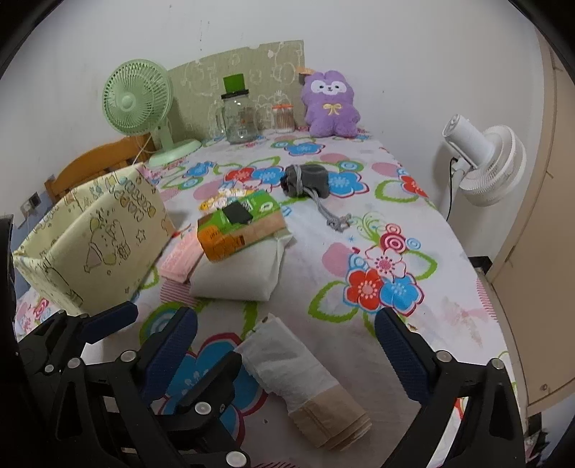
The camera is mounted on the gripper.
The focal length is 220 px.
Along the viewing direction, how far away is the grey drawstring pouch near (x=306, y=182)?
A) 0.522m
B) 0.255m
B
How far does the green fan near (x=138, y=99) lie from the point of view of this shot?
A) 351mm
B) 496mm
A
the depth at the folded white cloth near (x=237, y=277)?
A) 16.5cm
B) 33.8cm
A
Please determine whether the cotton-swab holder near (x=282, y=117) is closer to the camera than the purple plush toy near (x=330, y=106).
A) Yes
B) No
B
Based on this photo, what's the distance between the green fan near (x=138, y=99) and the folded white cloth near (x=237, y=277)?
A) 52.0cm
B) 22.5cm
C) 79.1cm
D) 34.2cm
A
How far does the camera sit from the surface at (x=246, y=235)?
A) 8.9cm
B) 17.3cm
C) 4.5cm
B
